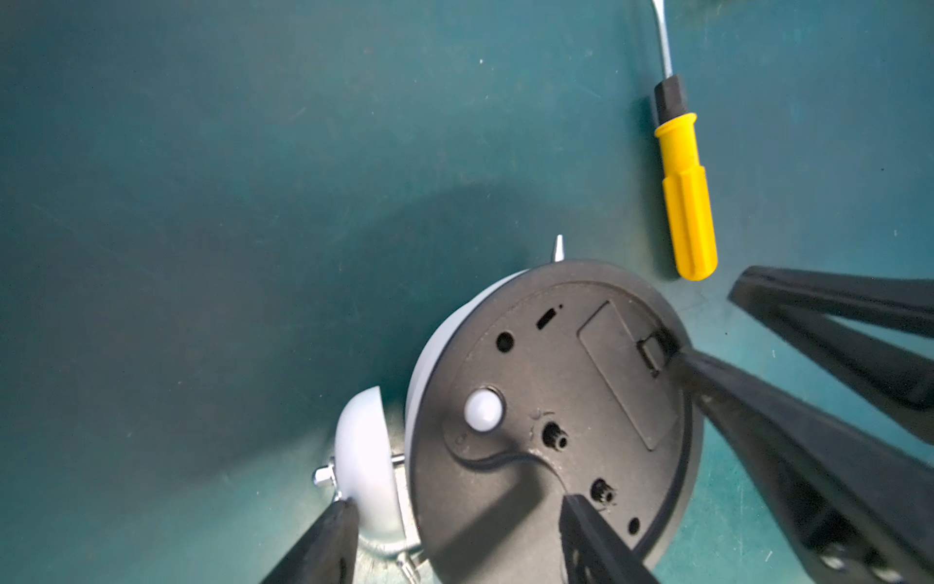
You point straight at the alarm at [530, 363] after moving 2 cm to the right and 3 cm up.
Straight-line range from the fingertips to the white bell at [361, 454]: 3 cm.
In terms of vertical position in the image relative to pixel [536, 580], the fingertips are further up.
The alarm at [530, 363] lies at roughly 10 cm from the camera.
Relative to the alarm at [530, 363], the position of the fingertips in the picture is lower.
